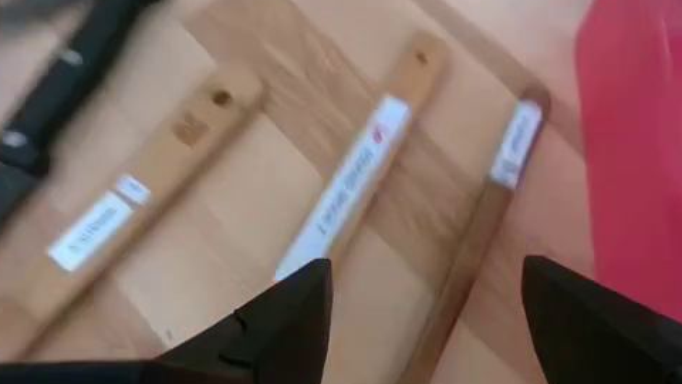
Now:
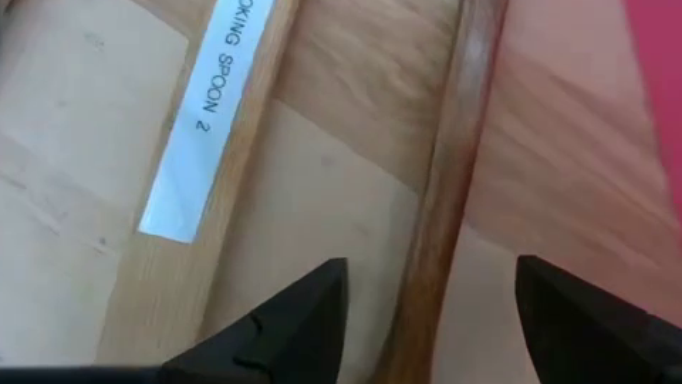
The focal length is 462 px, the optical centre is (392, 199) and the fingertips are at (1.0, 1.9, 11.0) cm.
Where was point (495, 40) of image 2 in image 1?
[500, 215]
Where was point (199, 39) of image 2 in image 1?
[330, 180]
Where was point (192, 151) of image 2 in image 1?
[311, 243]
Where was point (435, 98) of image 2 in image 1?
[457, 241]
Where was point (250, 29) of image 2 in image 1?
[359, 179]
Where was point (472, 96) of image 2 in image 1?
[480, 243]
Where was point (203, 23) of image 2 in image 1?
[335, 171]
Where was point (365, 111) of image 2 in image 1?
[415, 238]
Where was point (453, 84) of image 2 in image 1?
[470, 234]
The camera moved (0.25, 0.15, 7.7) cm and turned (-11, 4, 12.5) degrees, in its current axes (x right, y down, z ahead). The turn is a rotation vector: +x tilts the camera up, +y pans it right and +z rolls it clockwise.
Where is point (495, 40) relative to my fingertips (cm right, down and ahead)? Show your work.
In image 1: (500, 215)
Lens distortion: small
With the camera's turn undone = (500, 215) rotated by (11, -4, -12.5) degrees = (459, 106)
Disparity in y = 106 − 40 = 66 px
Pixels from centre = 106 − 199 = -93 px
Depth = (focal length × move down − pixels from centre × move ahead) / disparity = (462 × 0.15 − (-93) × 7.7) / 66 = (69.3 − (-716.1)) / 66 = 785.4 / 66 = 11.9 cm
Right of the camera = (x − centre x) × depth / focal length = (495 − 392) × 11.9 / 462 = 2.7 cm
Down from the camera = (y − centre y) × depth / focal length = (40 − 199) × 11.9 / 462 = -4.1 cm
From the fingertips = (right, down, depth) − fingertips = (2.7, -4.1, 11.9) − (1.0, 1.9, 11.0) = (1.7, -6.0, 0.9) cm
Between the fingers? no
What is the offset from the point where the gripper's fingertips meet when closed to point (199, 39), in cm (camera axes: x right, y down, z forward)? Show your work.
In image 1: (330, 180)
Lens distortion: small
With the camera's turn undone = (330, 180) rotated by (11, -4, -12.5) degrees = (282, 107)
Disparity in x = 282 − 199 = 83 px
Pixels from centre = 282 − 392 = -110 px
Depth = (focal length × move right − pixels from centre × move ahead) / disparity = (462 × 0.25 − (-110) × 7.7) / 83 = (115.5 − (-847)) / 83 = 962.5 / 83 = 11.6 cm
Right of the camera = (x − centre x) × depth / focal length = (199 − 392) × 11.6 / 462 = -4.8 cm
Down from the camera = (y − centre y) × depth / focal length = (39 − 199) × 11.6 / 462 = -4.0 cm
From the fingertips = (right, down, depth) − fingertips = (-4.8, -4.0, 11.6) − (1.0, 1.9, 11.0) = (-5.8, -5.9, 0.6) cm
Between the fingers? no
